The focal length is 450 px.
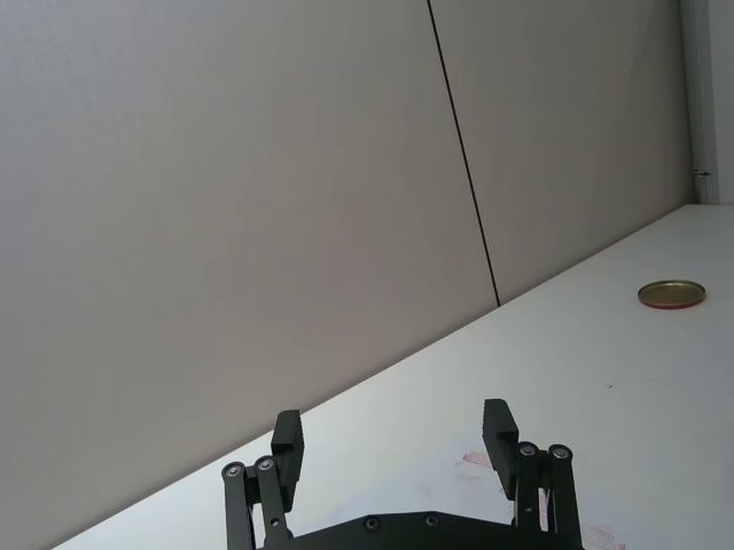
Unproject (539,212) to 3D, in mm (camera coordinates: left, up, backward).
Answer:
(-236, 77, -623)

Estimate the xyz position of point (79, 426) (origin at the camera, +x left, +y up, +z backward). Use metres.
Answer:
(0.258, -0.142, -0.399)

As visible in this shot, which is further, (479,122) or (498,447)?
(479,122)

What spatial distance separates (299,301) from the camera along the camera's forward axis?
482 mm

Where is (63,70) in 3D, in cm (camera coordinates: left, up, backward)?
(24.7, 16.0, -36.2)

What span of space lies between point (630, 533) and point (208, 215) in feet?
1.344

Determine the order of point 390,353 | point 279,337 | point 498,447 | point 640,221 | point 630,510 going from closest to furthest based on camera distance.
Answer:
point 498,447, point 630,510, point 279,337, point 390,353, point 640,221

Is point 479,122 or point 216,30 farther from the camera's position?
point 479,122

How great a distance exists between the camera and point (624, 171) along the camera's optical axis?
69.3 centimetres

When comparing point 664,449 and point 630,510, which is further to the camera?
point 664,449

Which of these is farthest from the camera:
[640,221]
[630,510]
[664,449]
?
[640,221]

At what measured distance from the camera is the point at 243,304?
1.490ft

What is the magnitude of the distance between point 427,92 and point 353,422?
0.373 meters

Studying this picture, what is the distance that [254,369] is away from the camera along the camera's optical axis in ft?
1.534

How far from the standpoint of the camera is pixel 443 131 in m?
0.535

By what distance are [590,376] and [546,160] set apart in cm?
31.7

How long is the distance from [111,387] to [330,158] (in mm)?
304

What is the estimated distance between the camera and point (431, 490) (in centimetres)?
35.0

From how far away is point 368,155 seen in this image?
49.6 centimetres

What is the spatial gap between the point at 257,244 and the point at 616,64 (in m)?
0.584

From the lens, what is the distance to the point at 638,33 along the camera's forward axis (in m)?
0.666

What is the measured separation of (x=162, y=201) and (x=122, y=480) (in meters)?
0.265

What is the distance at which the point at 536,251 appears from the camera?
2.069 ft
